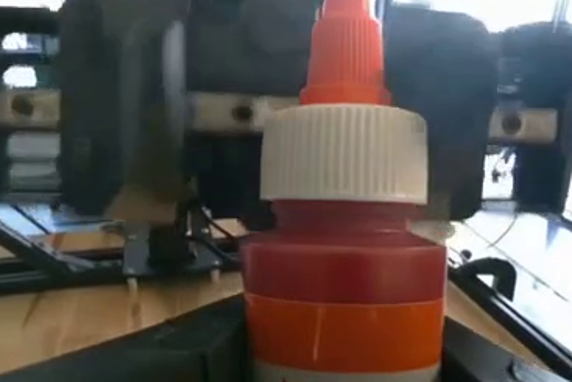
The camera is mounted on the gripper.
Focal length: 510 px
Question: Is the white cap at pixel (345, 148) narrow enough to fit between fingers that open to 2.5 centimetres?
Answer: Yes.

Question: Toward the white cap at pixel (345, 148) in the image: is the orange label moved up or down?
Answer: Up.

